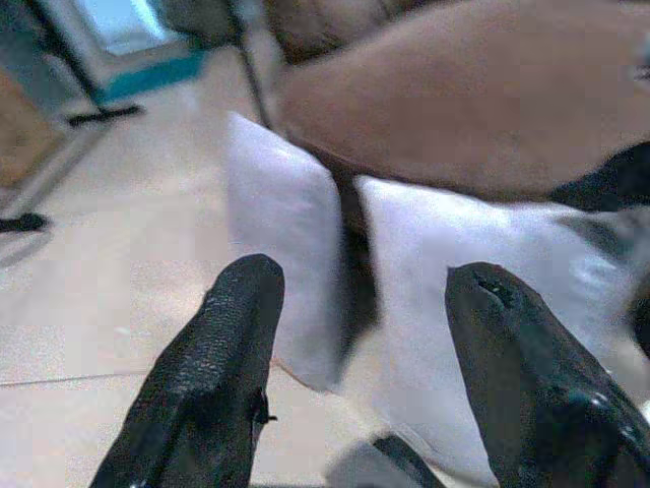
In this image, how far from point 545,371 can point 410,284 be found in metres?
0.375

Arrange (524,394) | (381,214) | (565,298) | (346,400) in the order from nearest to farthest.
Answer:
(524,394), (565,298), (381,214), (346,400)

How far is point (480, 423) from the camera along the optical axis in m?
0.084

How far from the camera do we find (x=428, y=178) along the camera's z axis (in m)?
0.454

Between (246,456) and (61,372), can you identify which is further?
(61,372)

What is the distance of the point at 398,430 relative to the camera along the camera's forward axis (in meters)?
0.574

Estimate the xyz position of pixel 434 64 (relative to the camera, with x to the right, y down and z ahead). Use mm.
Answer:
(126, -222, 509)

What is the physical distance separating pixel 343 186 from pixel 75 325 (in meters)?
0.722

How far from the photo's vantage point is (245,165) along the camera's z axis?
0.523 meters

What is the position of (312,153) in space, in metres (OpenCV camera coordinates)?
(-0.027, -0.124, 0.563)

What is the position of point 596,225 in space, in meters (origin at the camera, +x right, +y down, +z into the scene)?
(0.216, -0.016, 0.337)

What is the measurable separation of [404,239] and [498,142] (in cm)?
13.6

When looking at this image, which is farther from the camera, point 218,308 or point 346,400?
point 346,400

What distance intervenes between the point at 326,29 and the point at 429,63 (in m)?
0.215

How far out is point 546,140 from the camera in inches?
15.86

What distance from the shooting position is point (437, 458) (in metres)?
0.527

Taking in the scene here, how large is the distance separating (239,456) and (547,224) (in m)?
0.352

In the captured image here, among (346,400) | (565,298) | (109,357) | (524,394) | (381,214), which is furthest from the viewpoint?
(109,357)

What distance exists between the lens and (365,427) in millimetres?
620

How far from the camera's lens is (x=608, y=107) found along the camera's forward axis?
0.398 metres

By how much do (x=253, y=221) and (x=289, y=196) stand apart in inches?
2.94

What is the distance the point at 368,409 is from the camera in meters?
0.639

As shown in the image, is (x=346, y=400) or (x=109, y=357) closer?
(x=346, y=400)
